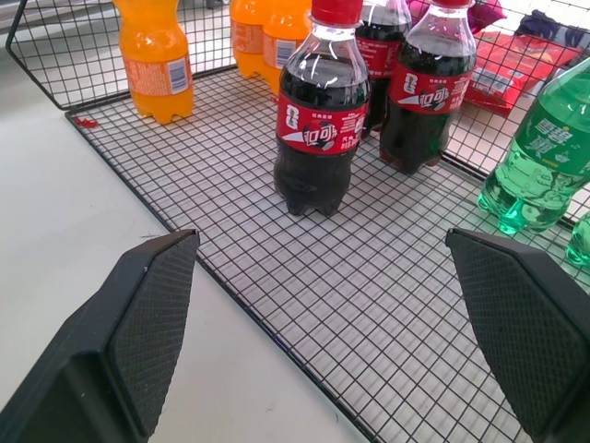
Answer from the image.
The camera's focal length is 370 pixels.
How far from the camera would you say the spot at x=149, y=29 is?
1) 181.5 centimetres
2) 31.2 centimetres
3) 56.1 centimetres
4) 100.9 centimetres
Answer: 2)
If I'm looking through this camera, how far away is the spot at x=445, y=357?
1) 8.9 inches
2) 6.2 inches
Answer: 1)
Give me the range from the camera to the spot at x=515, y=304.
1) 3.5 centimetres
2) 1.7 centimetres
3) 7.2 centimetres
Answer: 3)
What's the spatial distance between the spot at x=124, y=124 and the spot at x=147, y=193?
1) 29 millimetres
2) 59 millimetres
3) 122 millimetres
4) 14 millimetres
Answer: 3)
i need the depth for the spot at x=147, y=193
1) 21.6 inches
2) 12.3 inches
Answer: 2)
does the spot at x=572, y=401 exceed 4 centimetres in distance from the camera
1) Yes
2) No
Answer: 1)
